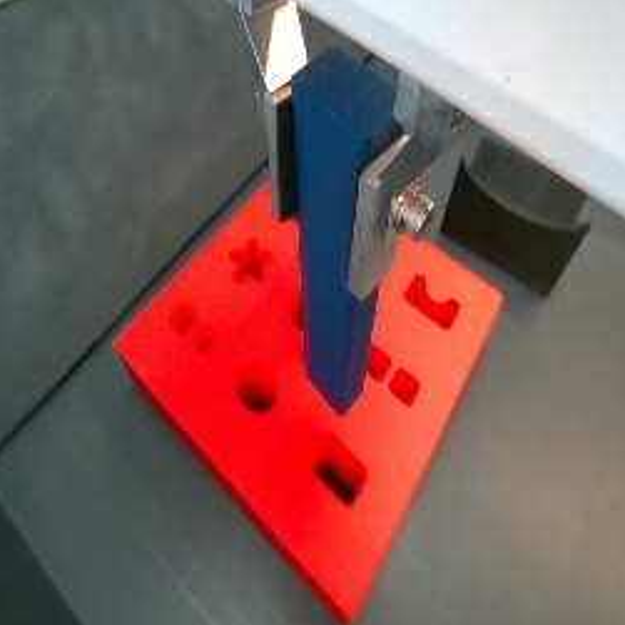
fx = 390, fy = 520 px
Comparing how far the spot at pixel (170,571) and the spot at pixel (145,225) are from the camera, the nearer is the spot at pixel (170,571).
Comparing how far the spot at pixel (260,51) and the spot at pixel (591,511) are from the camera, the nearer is the spot at pixel (260,51).
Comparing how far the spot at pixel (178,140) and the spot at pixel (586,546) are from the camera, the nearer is the spot at pixel (586,546).
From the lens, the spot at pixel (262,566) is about 28.0 cm away.
